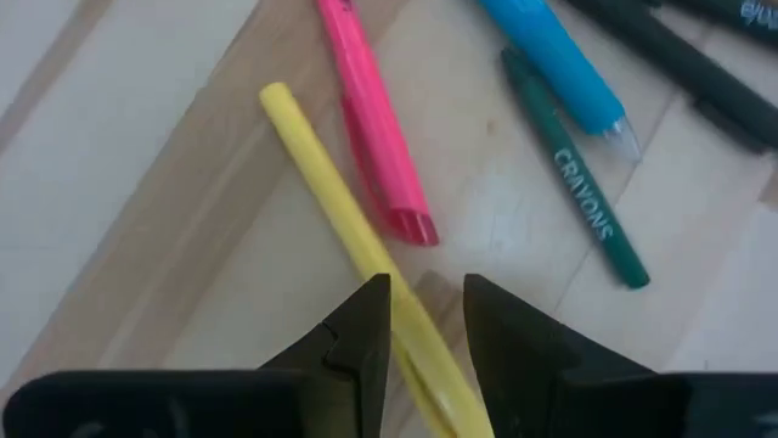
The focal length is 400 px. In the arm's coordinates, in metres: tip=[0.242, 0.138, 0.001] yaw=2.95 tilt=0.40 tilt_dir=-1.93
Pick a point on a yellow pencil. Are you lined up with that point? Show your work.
Yellow pencil: at (353, 231)
Spot straight below the gripper: (419, 282)
Gap right in the picture ≈ -0.021 m
Gap up in the picture ≈ 0.016 m
Picture right, in the arm's axes = (cos(yaw), sin(yaw)) = (cos(2.95), sin(2.95)) = (-0.982, 0.190)
Picture up, in the arm's axes = (-sin(yaw), cos(yaw)) = (-0.190, -0.982)
Move = gap right × picture right + gap up × picture up = -0.021 × (-0.982, 0.190) + 0.016 × (-0.190, -0.982) = (0.018, -0.020) m
New position = tip + move = (0.242, 0.138) + (0.018, -0.020) = (0.260, 0.118) m
Distance to move = √(0.018² + (-0.020)²) = 0.027 m
Lined up (within 0.02 m)? 0.027 ≥ 0.02, so no
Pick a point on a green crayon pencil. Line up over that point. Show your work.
Green crayon pencil: at (584, 208)
Spot straight below the gripper: (419, 282)
Gap right in the picture ≈ 0.052 m
Gap up in the picture ≈ 0.023 m
Picture right, in the arm's axes = (cos(yaw), sin(yaw)) = (cos(2.95), sin(2.95)) = (-0.982, 0.190)
Picture up, in the arm's axes = (-sin(yaw), cos(yaw)) = (-0.190, -0.982)
Move = gap right × picture right + gap up × picture up = 0.052 × (-0.982, 0.190) + 0.023 × (-0.190, -0.982) = (-0.055, -0.013) m
New position = tip + move = (0.242, 0.138) + (-0.055, -0.013) = (0.187, 0.125) m
Distance to move = √((-0.055)² + (-0.013)²) = 0.057 m
Lined up to begin with (within 0.02 m)? 0.057 ≥ 0.02, so no
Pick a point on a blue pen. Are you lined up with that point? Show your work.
Blue pen: at (553, 55)
Spot straight below the gripper: (419, 282)
Gap right in the picture ≈ 0.039 m
Gap up in the picture ≈ 0.070 m
Picture right, in the arm's axes = (cos(yaw), sin(yaw)) = (cos(2.95), sin(2.95)) = (-0.982, 0.190)
Picture up, in the arm's axes = (-sin(yaw), cos(yaw)) = (-0.190, -0.982)
Move = gap right × picture right + gap up × picture up = 0.039 × (-0.982, 0.190) + 0.070 × (-0.190, -0.982) = (-0.052, -0.061) m
New position = tip + move = (0.242, 0.138) + (-0.052, -0.061) = (0.190, 0.077) m
Distance to move = √((-0.052)² + (-0.061)²) = 0.080 m
Lined up (within 0.02 m)? 0.080 ≥ 0.02, so no
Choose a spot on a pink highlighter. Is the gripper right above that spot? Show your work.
Pink highlighter: at (370, 116)
Spot straight below the gripper: (419, 282)
Gap right in the picture ≈ -0.017 m
Gap up in the picture ≈ 0.050 m
Picture right, in the arm's axes = (cos(yaw), sin(yaw)) = (cos(2.95), sin(2.95)) = (-0.982, 0.190)
Picture up, in the arm's axes = (-sin(yaw), cos(yaw)) = (-0.190, -0.982)
Move = gap right × picture right + gap up × picture up = -0.017 × (-0.982, 0.190) + 0.050 × (-0.190, -0.982) = (0.007, -0.052) m
New position = tip + move = (0.242, 0.138) + (0.007, -0.052) = (0.249, 0.086) m
Distance to move = √(0.007² + (-0.052)²) = 0.052 m
Lined up (within 0.02 m)? 0.052 ≥ 0.02, so no
